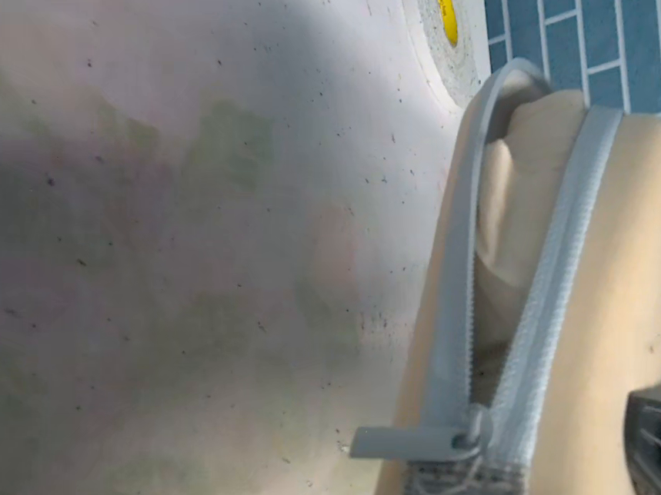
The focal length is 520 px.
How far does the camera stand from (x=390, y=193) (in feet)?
1.02

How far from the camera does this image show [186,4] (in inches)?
8.30

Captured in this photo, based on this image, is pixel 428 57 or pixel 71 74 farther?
pixel 428 57

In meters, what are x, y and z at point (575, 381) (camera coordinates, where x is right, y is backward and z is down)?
(0.046, -0.089, 0.024)

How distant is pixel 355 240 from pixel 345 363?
0.196ft

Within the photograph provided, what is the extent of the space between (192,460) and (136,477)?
1.9 centimetres

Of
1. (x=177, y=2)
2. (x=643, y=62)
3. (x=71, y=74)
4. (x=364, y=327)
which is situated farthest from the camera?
(x=643, y=62)

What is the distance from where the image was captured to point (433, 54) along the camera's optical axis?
0.38 metres

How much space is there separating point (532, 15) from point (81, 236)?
57.3 cm

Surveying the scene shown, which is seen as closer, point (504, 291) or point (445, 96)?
point (504, 291)

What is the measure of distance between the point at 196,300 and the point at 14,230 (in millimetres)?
51

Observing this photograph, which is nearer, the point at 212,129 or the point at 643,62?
the point at 212,129

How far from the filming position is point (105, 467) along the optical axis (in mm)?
151

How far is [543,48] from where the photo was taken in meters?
0.58

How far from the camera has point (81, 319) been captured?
15.7cm

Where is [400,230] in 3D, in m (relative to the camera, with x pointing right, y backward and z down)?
(0.042, -0.312, -0.008)

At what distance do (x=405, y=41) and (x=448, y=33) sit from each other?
0.08m

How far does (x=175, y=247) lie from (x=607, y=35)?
21.24 inches

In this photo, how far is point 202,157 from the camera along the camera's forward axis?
0.20 meters

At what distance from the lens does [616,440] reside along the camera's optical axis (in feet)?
0.29

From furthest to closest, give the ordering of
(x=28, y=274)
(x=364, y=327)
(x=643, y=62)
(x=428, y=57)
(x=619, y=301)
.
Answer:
(x=643, y=62) → (x=428, y=57) → (x=364, y=327) → (x=28, y=274) → (x=619, y=301)

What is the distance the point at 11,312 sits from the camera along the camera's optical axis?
0.14m

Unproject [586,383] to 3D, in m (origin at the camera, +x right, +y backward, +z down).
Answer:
(0.049, -0.089, 0.024)
